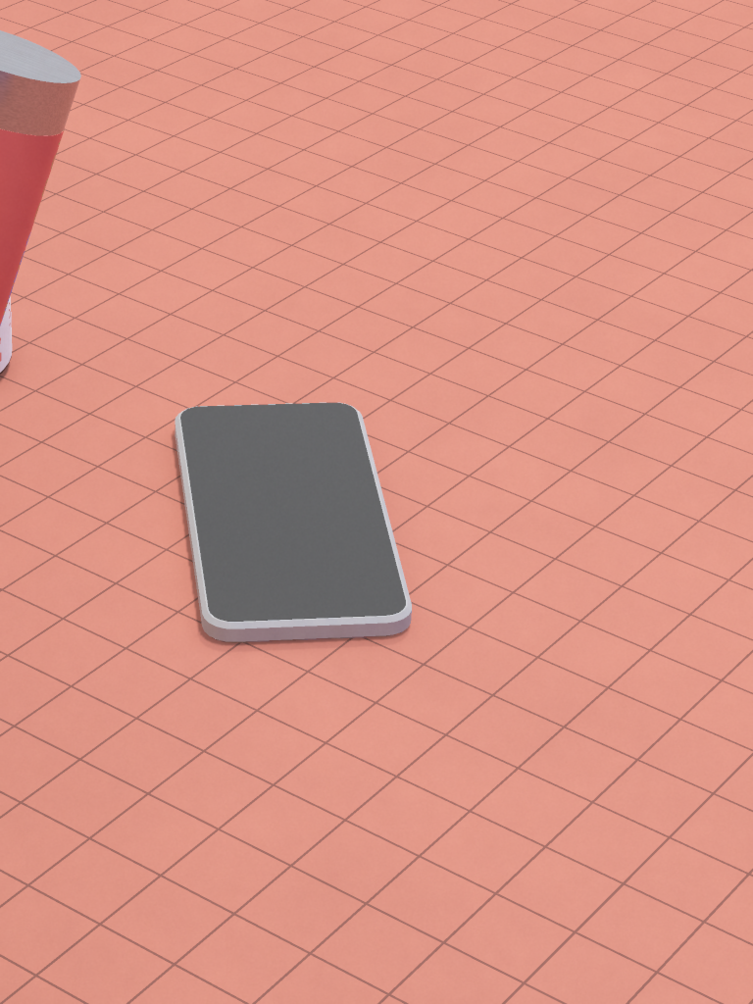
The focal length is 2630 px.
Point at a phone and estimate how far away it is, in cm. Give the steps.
Pixel: (288, 524)
Opposite edges: (189, 536), (385, 508)
Apparent size = √((385 - 189)² + (536 - 508)²) = 198 px
Actual size ≈ 6.9 cm
Distance from the camera = focal length · actual size / apparent size = 2630 · 6.9 / 198 = 91.7 cm
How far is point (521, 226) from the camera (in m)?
1.12
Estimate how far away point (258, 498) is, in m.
0.91
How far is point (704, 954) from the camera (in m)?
0.73
